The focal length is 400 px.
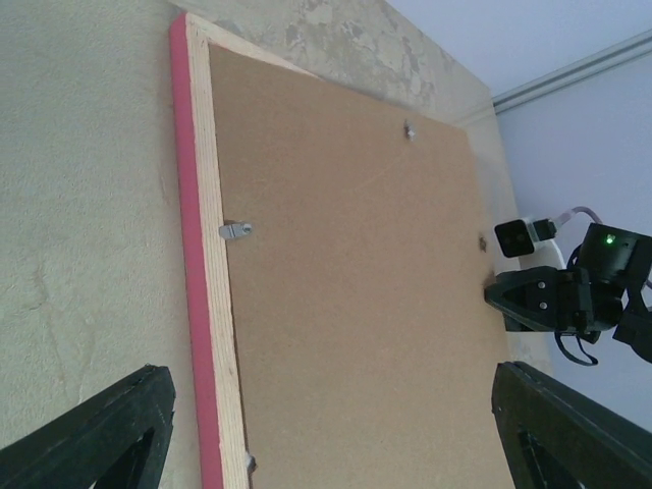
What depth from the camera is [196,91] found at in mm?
230

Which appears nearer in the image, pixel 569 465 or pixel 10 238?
pixel 569 465

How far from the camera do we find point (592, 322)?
388 mm

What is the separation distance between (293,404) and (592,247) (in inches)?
15.67

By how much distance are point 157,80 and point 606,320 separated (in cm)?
48.5

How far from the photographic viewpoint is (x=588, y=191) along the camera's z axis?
72.6 cm

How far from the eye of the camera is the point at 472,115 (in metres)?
0.654

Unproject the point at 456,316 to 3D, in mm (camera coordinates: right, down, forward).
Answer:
(126, 69, 387)

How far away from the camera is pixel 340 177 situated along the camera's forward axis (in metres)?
0.304

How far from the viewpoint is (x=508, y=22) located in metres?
0.576

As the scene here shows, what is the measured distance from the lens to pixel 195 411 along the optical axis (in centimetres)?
20.6

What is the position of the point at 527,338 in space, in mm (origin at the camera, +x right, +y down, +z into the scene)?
(320, 149, 633)

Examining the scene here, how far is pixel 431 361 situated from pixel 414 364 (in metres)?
0.027

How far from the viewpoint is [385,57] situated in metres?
0.457

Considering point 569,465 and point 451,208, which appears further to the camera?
point 451,208

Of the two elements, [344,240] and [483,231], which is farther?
[483,231]

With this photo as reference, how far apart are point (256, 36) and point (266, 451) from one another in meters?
0.284
